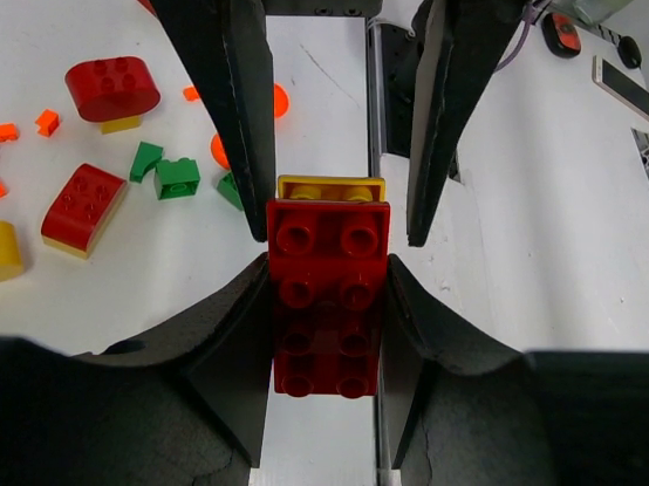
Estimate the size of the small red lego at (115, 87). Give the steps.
True size ≈ 5.9 cm
Edge pixels: (73, 97), (151, 79)
Size in the image = √((151 − 73)² + (97 − 79)²) = 80 px
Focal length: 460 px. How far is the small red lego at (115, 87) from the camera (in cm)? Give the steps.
Depth = focal length × true size / size in the image = 460 × 5.9 / 80 = 33.9 cm
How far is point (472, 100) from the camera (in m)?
0.11
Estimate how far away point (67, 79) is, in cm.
35.3
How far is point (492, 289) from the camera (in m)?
0.52
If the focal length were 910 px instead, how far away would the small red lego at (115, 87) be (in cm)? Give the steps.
Depth = focal length × true size / size in the image = 910 × 5.9 / 80 = 67.1 cm
